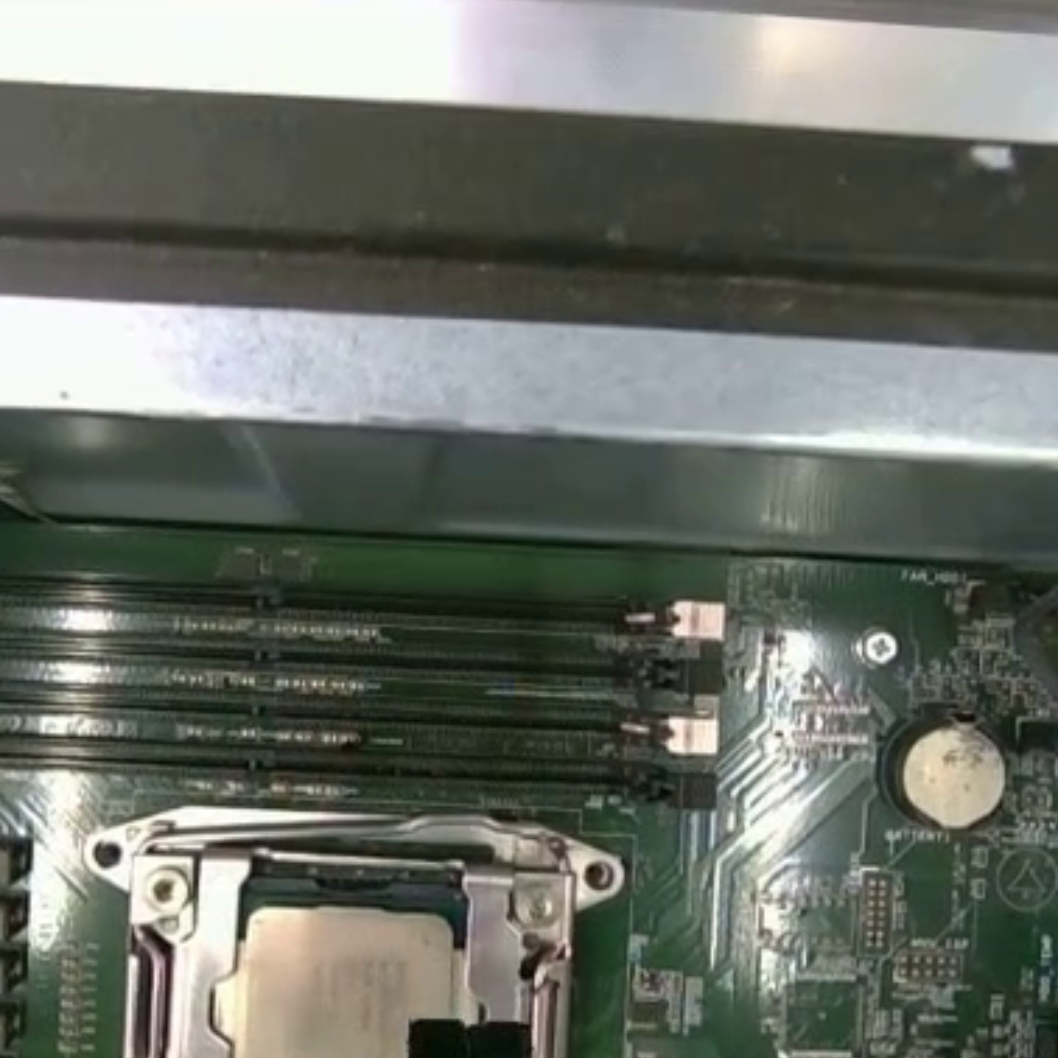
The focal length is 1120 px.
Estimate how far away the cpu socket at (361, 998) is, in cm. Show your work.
Physical size ≈ 8.2 cm
Edge pixels: (126, 991), (565, 1005)
Size in pixels = √((565 − 126)² + (1005 − 991)²) = 439 px
Depth = focal length × physical size ÷ size in pixels = 1120 × 8.2 ÷ 439 = 20.9 cm
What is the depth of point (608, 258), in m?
0.06
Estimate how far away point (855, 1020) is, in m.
0.21
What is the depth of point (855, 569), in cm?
21.4
